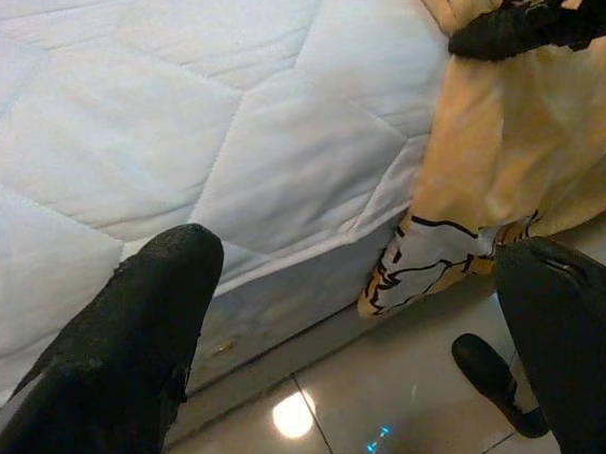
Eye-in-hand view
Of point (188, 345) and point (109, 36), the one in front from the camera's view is point (188, 345).
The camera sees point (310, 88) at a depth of 25cm.
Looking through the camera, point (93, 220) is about 24cm away.
